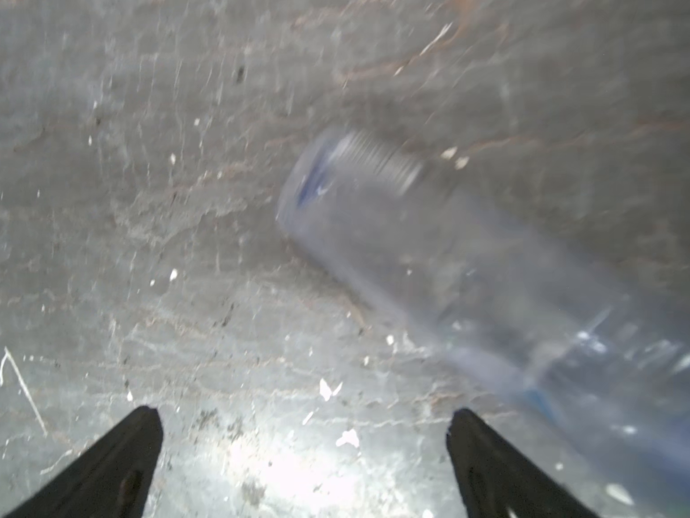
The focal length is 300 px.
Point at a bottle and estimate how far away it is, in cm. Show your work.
Pixel: (589, 353)
Endpoints: (487, 388), (584, 256)
Size in pixels = √((584 - 487)² + (388 - 256)²) = 164 px
Physical size ≈ 6.9 cm
Depth = focal length × physical size / size in pixels = 300 × 6.9 / 164 = 12.6 cm
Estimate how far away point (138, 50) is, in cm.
20.6
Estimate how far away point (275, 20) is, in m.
0.179
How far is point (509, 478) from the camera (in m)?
0.066
